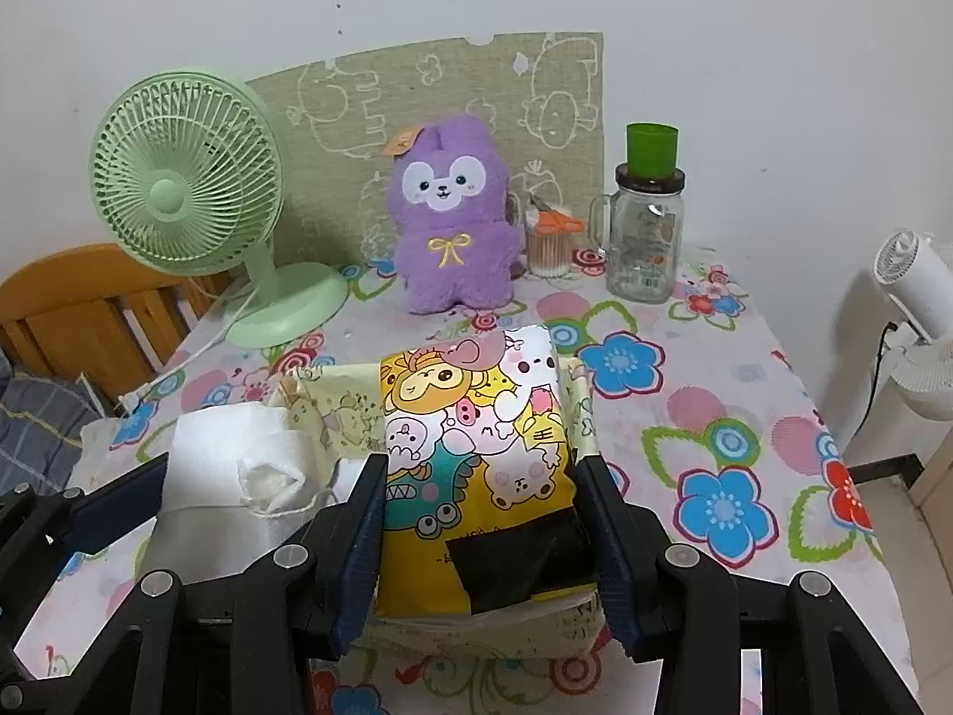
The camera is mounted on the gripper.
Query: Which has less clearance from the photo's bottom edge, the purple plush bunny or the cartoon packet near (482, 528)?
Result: the cartoon packet
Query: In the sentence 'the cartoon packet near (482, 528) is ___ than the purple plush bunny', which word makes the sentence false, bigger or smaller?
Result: bigger
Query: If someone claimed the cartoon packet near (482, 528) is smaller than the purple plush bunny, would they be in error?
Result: no
